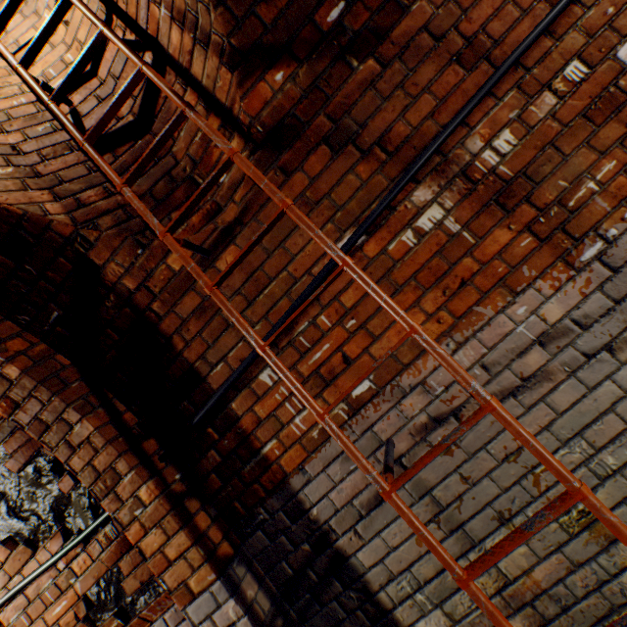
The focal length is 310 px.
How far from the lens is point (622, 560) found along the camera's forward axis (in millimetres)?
1228

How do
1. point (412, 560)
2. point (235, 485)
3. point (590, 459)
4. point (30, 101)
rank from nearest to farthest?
1. point (590, 459)
2. point (412, 560)
3. point (235, 485)
4. point (30, 101)

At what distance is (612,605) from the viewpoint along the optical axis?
123 centimetres

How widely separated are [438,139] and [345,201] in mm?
463

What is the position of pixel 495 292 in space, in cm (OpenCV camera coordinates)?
(79, -9, 137)

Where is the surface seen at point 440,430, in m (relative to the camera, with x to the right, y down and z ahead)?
(0.57, 0.52, 1.41)

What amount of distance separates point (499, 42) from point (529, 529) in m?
1.84

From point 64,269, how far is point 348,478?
5.61 feet

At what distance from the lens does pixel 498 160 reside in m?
1.37

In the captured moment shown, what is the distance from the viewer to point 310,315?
1535 millimetres

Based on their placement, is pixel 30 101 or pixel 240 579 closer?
pixel 240 579

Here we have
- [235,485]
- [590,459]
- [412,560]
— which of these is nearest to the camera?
[590,459]

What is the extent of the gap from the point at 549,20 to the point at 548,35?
0.07m

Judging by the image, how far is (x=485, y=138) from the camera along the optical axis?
1.37 metres

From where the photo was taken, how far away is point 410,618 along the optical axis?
141 centimetres

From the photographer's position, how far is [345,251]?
1428 mm

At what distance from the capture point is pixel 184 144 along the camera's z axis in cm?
160

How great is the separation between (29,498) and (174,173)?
203cm

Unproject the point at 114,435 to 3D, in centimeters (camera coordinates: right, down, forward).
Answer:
(-98, 60, 153)

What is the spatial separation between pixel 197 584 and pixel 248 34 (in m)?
2.43

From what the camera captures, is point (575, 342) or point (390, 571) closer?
point (575, 342)

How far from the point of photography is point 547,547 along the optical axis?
1.29 meters

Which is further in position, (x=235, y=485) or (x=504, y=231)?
(x=235, y=485)
